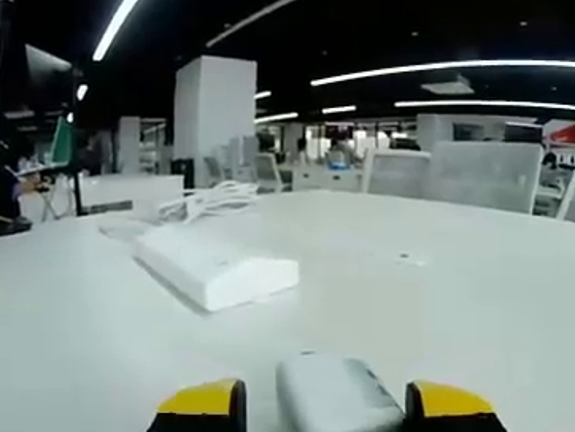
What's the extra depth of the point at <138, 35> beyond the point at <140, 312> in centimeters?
Something like 356.1 centimetres.
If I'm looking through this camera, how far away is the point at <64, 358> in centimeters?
Maybe 16.6 centimetres.
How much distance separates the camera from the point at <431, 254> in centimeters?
The camera is 37.8 centimetres from the point at <431, 254>.
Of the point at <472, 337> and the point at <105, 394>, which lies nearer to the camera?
The point at <105, 394> sits closer.
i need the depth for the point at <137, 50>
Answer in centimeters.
Its depth is about 423.1 centimetres.
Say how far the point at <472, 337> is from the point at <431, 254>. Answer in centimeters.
Around 19.9 centimetres, point to point.
